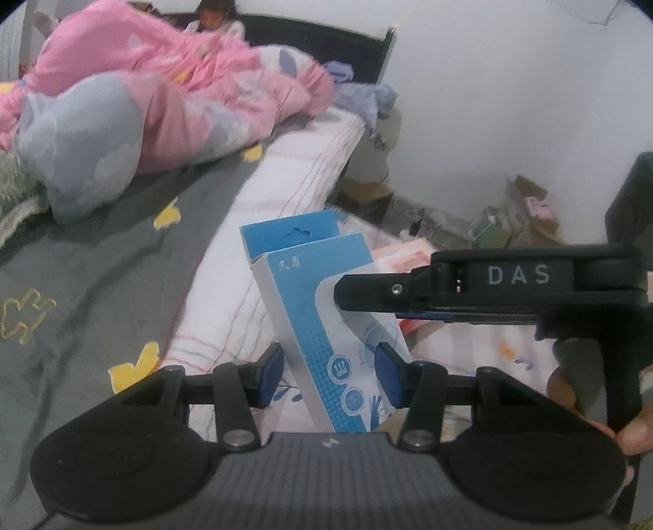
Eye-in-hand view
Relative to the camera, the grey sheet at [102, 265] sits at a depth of 25.8 centimetres.
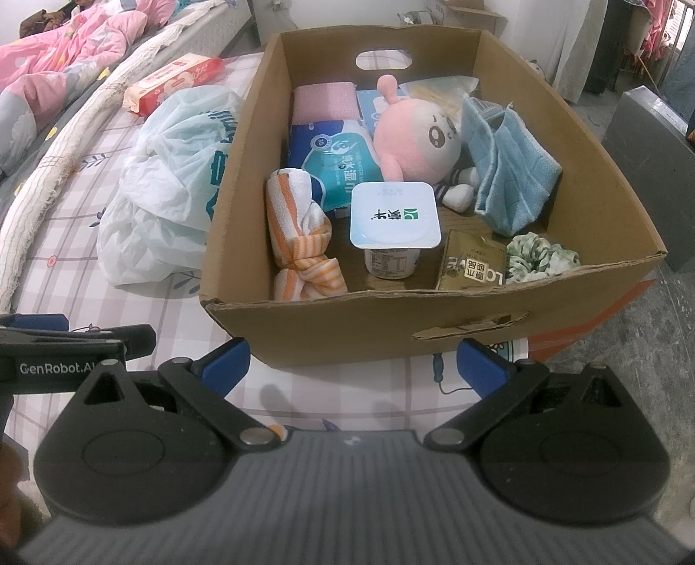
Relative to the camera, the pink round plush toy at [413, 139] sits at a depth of 27.5 centimetres.
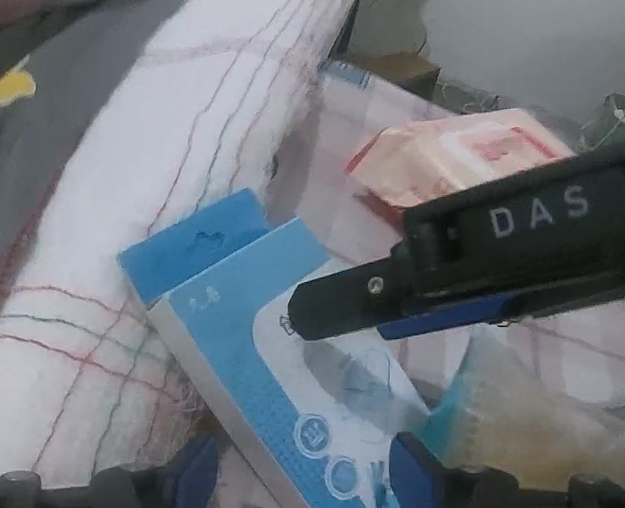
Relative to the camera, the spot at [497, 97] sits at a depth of 173.7 centimetres.
